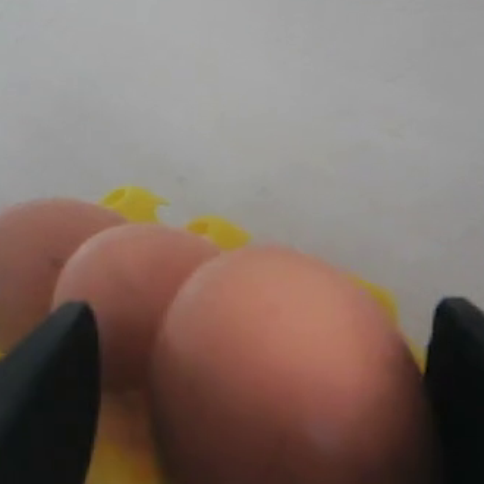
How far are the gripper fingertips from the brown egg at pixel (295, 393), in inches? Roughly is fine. 1 in.
